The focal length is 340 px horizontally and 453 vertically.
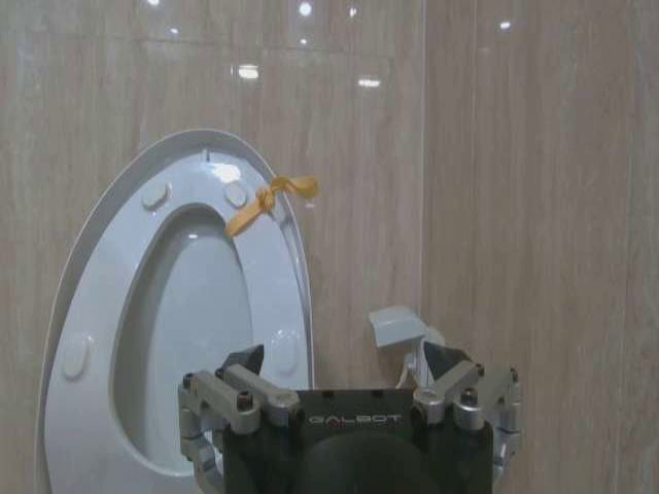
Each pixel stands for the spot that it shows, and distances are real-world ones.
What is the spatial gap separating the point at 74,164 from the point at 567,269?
0.978 metres

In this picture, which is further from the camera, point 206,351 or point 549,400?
point 206,351

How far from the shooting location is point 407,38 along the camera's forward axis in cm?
83.6

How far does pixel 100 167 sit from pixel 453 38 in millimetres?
830

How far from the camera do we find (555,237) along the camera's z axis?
1.298 ft

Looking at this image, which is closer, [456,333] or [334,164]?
[456,333]

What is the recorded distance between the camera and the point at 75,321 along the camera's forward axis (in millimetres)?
481

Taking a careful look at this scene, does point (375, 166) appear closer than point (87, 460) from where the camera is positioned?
No

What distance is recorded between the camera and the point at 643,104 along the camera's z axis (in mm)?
296

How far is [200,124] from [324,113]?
30.4 cm

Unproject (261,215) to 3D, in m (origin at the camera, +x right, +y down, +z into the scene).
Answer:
(-0.111, -0.045, 0.526)

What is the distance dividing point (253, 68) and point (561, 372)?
30.06 inches

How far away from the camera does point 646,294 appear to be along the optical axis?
28.7cm

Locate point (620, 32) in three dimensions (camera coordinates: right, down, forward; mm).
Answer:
(287, -164, 320)

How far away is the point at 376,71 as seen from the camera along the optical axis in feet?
2.731

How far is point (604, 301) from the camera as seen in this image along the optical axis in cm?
32.7

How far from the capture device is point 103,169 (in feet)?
2.551
